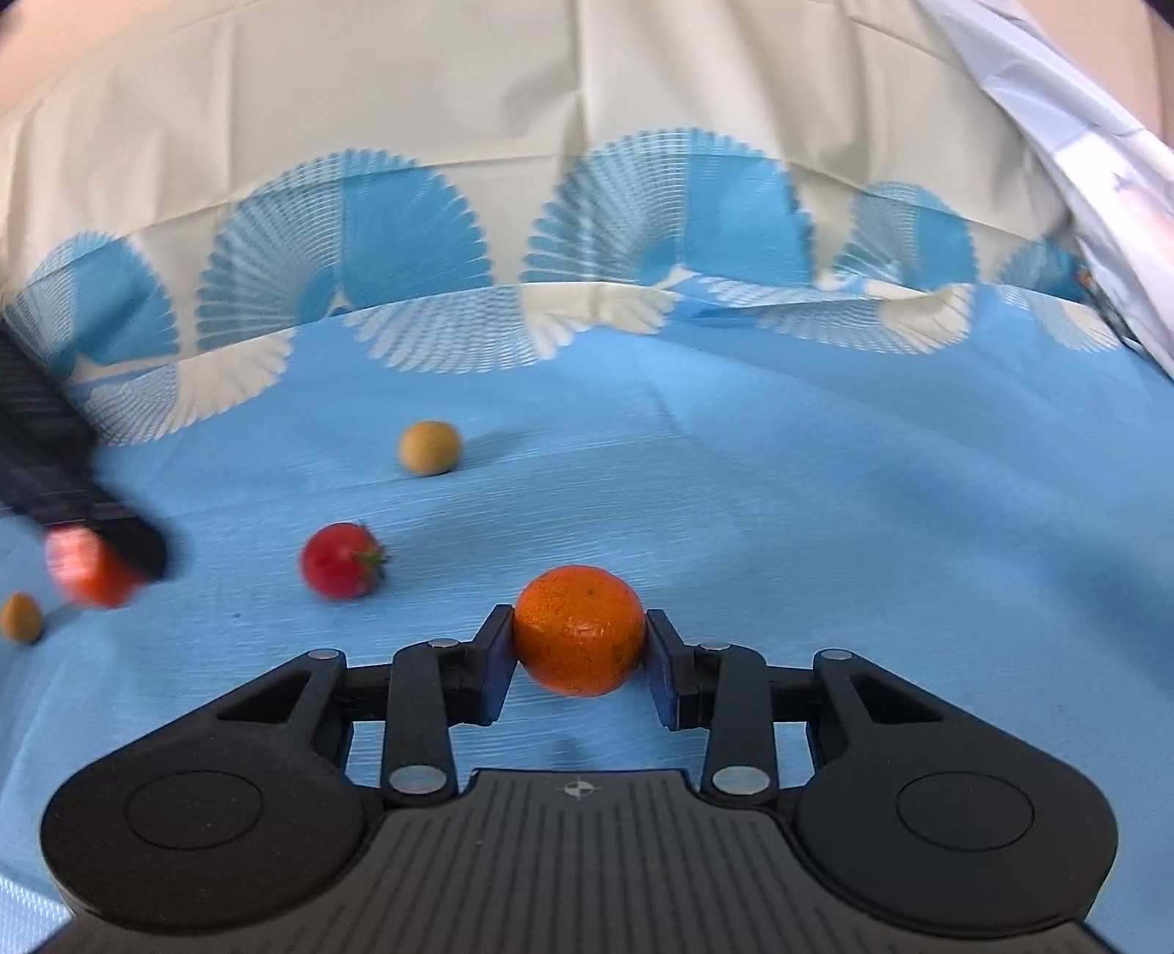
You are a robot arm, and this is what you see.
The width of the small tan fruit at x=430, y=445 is 1 in.
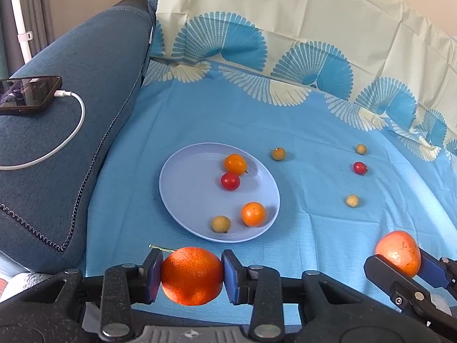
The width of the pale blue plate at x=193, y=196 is 8 in.
